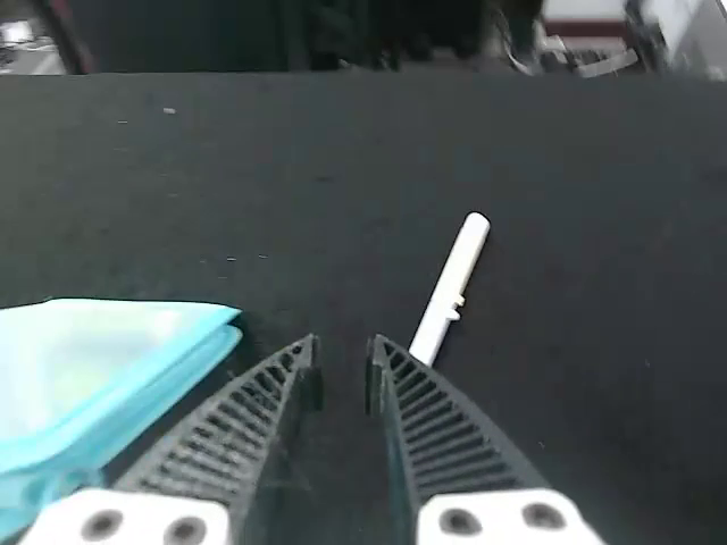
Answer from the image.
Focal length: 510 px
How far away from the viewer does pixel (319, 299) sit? Its depth is about 0.304 metres.
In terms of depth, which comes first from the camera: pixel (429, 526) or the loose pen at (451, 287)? Pixel (429, 526) is nearer.
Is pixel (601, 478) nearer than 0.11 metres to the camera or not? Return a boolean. False
